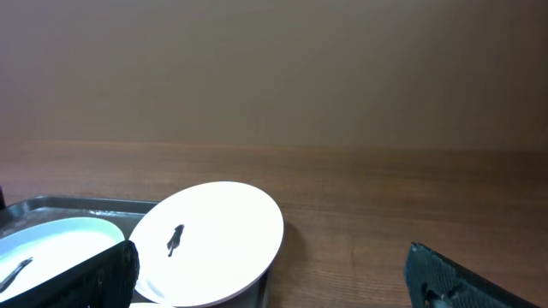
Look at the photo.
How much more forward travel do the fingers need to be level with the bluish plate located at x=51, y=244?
19.6 cm.

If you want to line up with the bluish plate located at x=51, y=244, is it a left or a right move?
Left.

